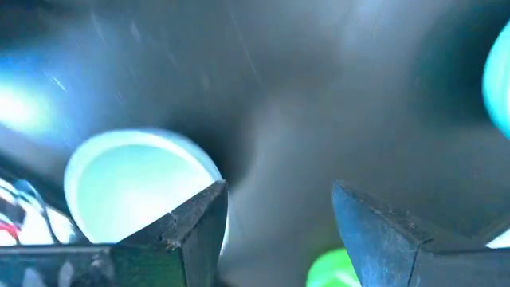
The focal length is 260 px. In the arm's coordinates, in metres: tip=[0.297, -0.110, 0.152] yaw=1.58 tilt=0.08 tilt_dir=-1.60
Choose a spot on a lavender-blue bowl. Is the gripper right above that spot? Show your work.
Lavender-blue bowl: at (136, 183)
Where the gripper would land: (280, 111)
Gap right in the image ≈ -0.164 m
Gap up in the image ≈ -0.085 m
Image right, in the arm's axes = (cos(yaw), sin(yaw)) = (cos(1.58), sin(1.58)) = (-0.009, 1.000)
Image up, in the arm's axes = (-sin(yaw), cos(yaw)) = (-1.000, -0.009)
Move = gap right × image right + gap up × image up = -0.164 × (-0.009, 1.000) + (-0.085) × (-1.000, -0.009) = (0.086, -0.163) m
New position = tip + move = (0.297, -0.110) + (0.086, -0.163) = (0.383, -0.273) m
Length of the move = √(0.086² + (-0.163)²) = 0.184 m
Lined up (within 0.02 m)? 0.184 ≥ 0.02, so no
